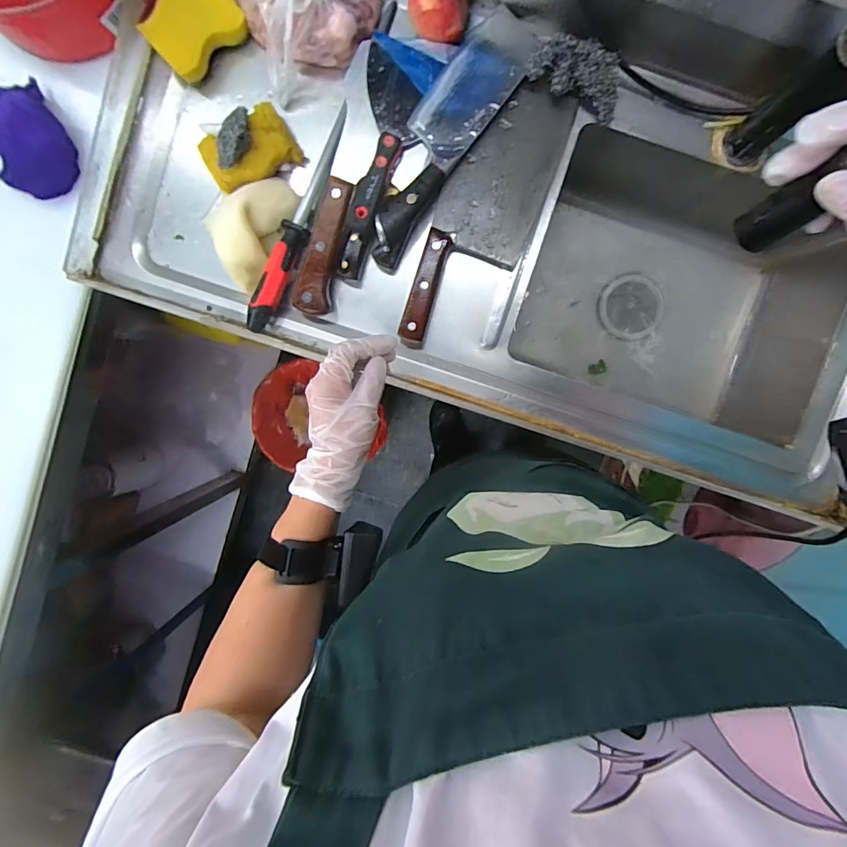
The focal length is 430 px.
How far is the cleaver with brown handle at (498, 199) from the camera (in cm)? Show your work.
Edge pixels: (533, 83), (420, 348)
Physical span ~ 35.6 cm
Span in pixels = sqrt((533 - 420)**2 + (348 - 83)**2) = 288 px
Distance from the camera = focal length * physical span / span in pixels = 430 * 35.6 / 288 = 53.2 cm
